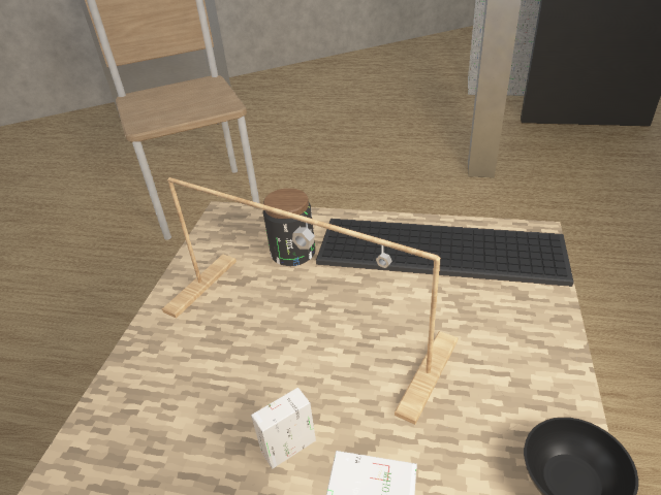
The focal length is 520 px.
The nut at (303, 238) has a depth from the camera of 709 millimeters.
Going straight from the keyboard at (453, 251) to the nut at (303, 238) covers 339 millimeters.
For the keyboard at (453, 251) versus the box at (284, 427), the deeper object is the keyboard.
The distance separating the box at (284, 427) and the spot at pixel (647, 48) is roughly 2524 millimeters.
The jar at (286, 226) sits 890 millimeters from the camera.
